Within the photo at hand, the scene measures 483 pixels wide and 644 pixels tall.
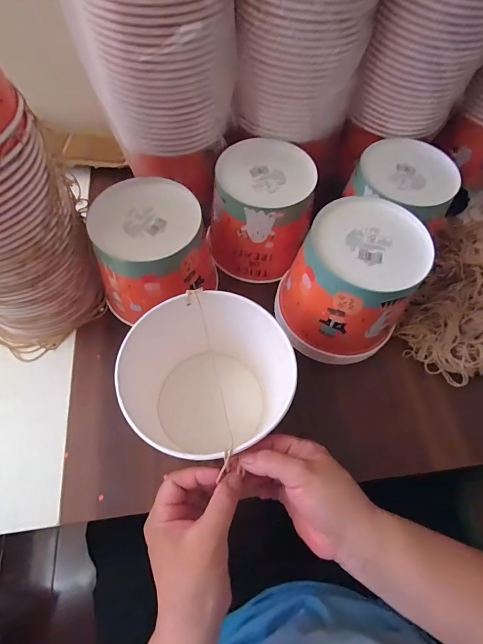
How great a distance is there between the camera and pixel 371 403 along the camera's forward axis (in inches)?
18.24

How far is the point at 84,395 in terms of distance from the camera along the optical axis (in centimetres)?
44.4

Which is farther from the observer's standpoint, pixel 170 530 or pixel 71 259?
pixel 71 259

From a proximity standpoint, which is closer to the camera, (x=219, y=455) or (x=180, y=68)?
(x=219, y=455)

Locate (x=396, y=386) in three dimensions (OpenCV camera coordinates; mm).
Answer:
(207, 86, 473)

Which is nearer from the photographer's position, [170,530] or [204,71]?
[170,530]

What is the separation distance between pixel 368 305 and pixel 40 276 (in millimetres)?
363

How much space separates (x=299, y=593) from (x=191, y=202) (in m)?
0.457

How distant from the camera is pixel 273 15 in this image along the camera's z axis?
1.177 ft

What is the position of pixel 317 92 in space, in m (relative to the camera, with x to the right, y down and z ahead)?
(0.090, -0.270, 0.417)

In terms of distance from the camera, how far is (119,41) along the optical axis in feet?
1.173

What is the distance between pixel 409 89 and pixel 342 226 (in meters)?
0.215

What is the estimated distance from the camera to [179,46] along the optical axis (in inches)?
14.12

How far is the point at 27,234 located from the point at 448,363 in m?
0.519

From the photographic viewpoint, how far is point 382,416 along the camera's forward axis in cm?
45.5

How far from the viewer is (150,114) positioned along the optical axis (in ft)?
1.359

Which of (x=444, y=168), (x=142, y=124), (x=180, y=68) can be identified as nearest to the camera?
(x=180, y=68)

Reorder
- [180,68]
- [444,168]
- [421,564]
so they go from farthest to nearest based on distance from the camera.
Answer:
[444,168] > [180,68] > [421,564]

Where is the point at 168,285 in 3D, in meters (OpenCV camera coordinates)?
(-0.087, -0.044, 0.423)

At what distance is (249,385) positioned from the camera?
0.452 metres

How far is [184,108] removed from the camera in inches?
16.19

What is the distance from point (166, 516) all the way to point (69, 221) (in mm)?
320

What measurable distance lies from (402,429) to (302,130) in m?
0.402
